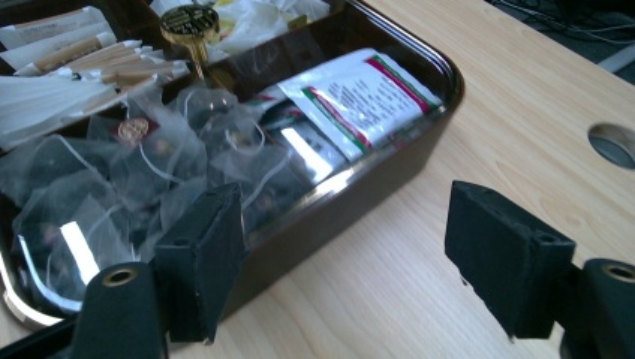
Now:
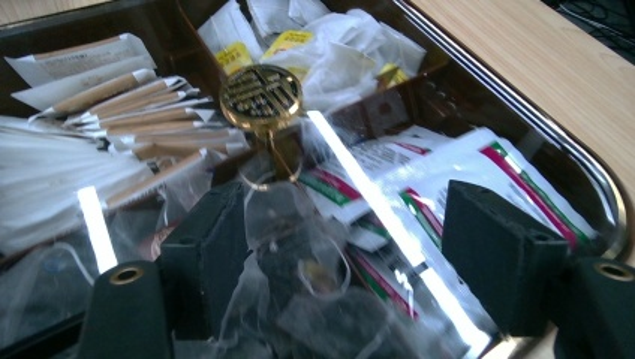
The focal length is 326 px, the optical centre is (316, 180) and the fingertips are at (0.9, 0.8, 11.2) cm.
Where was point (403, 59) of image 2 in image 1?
[313, 12]
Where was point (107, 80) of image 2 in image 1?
[74, 42]
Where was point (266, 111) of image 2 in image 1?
[193, 30]
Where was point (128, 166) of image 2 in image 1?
[97, 88]
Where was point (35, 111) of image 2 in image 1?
[17, 69]
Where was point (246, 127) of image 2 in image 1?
[180, 41]
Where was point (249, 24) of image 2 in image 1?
out of view
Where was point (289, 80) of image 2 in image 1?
[210, 12]
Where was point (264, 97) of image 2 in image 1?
[191, 23]
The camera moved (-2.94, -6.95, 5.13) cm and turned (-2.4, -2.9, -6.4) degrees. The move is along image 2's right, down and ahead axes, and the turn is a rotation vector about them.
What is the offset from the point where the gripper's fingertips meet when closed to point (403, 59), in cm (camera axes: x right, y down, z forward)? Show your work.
Same point in image 1: (313, 12)
Lens distortion: small
Corrected for the turn = (313, 12) rotated by (2.4, 2.9, 6.4) degrees = (350, -4)
Parallax in y = -4 − 59 = -63 px
Pixels from centre = -4 − 180 = -184 px
Depth = (focal length × move down − pixels from centre × move ahead) / parallax = (326 × (-6.95) − (-184) × 5.13) / (-63) = (-2265.7 − (-943.92)) / (-63) = -1321.78 / (-63) = 21.0 cm
Right of the camera = (x − centre x) × depth / focal length = (403 − 316) × 21.0 / 326 = 5.6 cm
Down from the camera = (y − centre y) × depth / focal length = (59 − 180) × 21.0 / 326 = -7.8 cm
From the fingertips = (right, down, depth) − fingertips = (5.6, -7.8, 21.0) − (0.9, 0.8, 11.2) = (4.7, -8.6, 9.8) cm
Between the fingers? no
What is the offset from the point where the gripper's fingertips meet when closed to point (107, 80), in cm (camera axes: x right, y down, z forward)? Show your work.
Same point in image 1: (74, 42)
Lens distortion: small
Corrected for the turn = (74, 42) rotated by (2.4, 2.9, 6.4) degrees = (111, 6)
Parallax in y = 6 − 80 = -74 px
Pixels from centre = 6 − 180 = -174 px
Depth = (focal length × move down − pixels from centre × move ahead) / parallax = (326 × (-6.95) − (-174) × 5.13) / (-74) = (-2265.7 − (-892.62)) / (-74) = -1373.08 / (-74) = 18.6 cm
Right of the camera ≈ -12.1 cm
Down from the camera ≈ -5.8 cm
From the fingertips = (right, down, depth) − fingertips = (-12.1, -5.8, 18.6) − (0.9, 0.8, 11.2) = (-13.0, -6.6, 7.4) cm
Between the fingers? no
